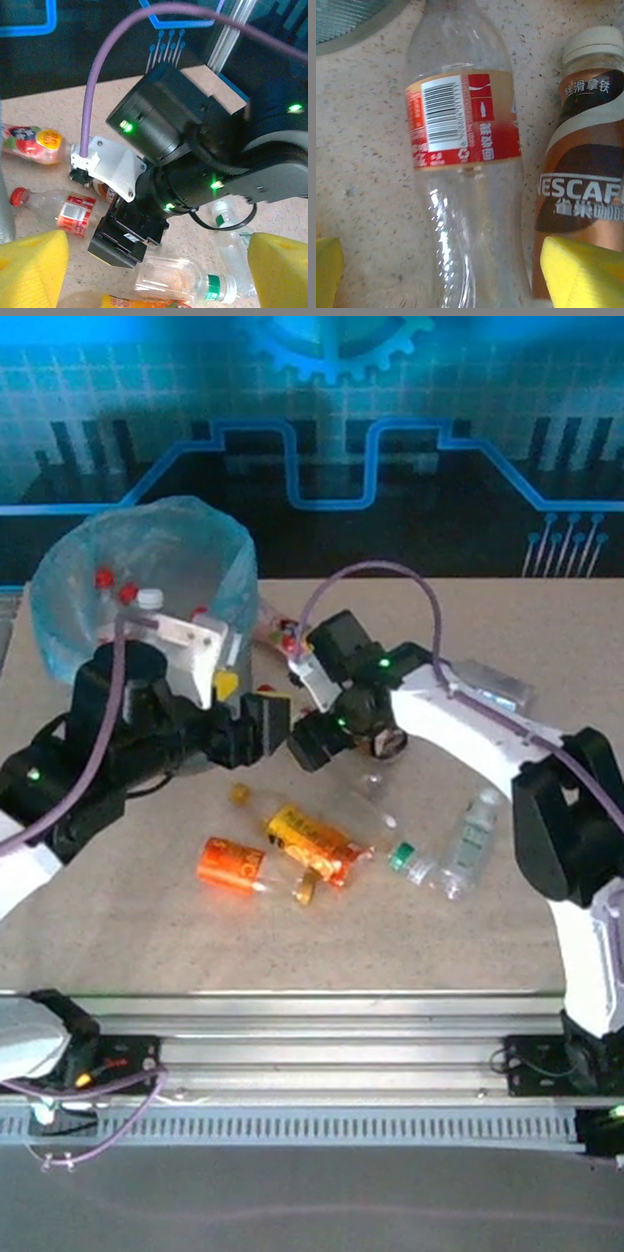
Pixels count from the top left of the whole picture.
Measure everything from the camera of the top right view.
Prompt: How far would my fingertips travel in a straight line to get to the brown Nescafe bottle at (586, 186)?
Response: about 0.08 meters

